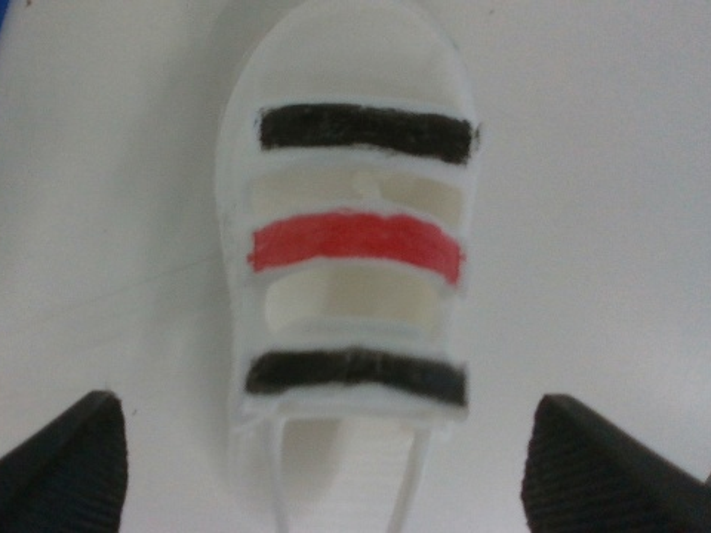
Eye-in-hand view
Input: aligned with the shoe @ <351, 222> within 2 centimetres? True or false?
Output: False.
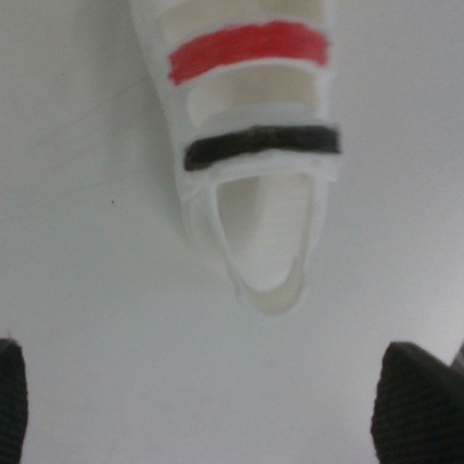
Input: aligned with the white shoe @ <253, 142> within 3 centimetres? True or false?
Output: False.
